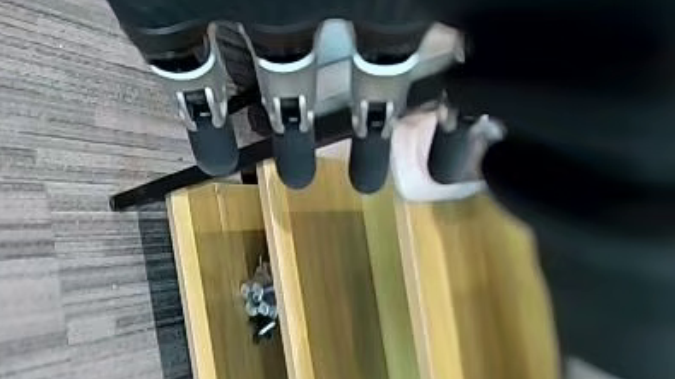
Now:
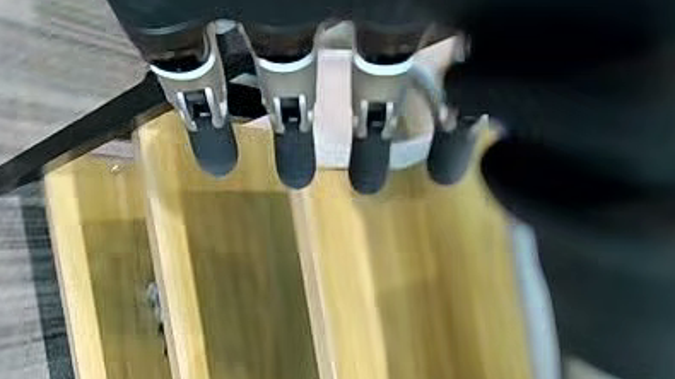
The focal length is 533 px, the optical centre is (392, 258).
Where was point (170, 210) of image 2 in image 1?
[283, 227]
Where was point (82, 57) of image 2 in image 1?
hidden
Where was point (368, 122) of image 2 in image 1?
on the gripper
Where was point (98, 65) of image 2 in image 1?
hidden
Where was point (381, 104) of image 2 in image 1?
on the gripper
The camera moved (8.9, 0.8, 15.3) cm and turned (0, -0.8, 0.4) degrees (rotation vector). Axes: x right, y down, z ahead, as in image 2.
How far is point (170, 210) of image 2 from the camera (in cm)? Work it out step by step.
In image 1: (283, 227)
Lens distortion: small
Without the rotation = (283, 227) rotated by (0, 0.8, -0.4) degrees = (291, 228)
Disparity in x = 291 - 170 = 121 px
Pixels from centre = 291 - 392 = -101 px
Depth = (focal length * move right - pixels from centre * move ahead) / disparity = (533 * 8.9 - (-101) * 15.3) / 121 = (4743.7 - (-1545.3)) / 121 = 6289 / 121 = 52.0 cm
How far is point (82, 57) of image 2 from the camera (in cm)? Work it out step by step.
In image 1: hidden, so can't triangulate
Depth by eye ≈ 76.1 cm
